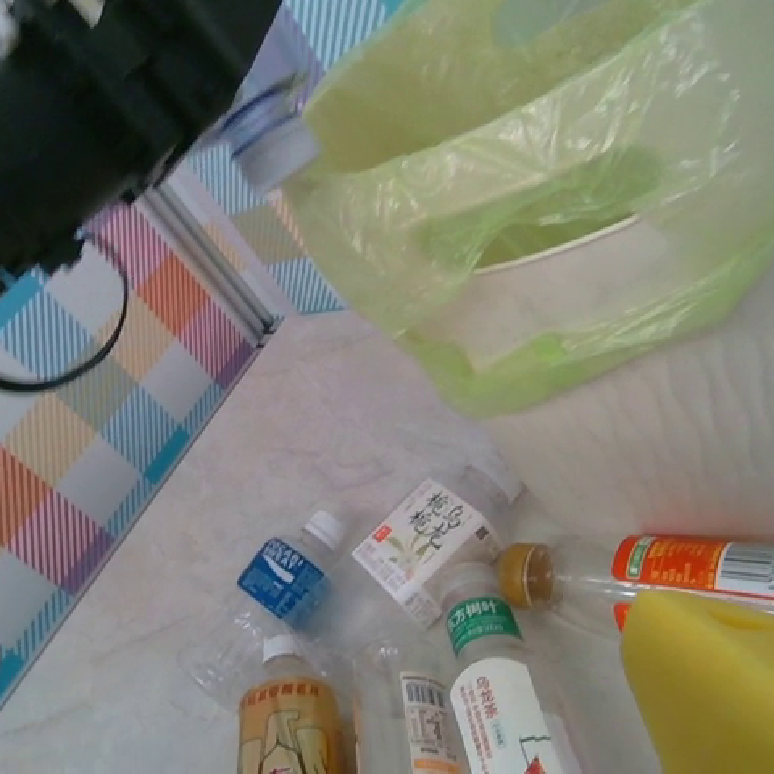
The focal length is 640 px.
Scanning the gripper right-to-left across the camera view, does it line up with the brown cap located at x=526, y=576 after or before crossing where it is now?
before
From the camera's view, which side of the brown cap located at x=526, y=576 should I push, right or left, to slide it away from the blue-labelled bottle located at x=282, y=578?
left
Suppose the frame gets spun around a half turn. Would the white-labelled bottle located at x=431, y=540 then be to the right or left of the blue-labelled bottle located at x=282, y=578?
left
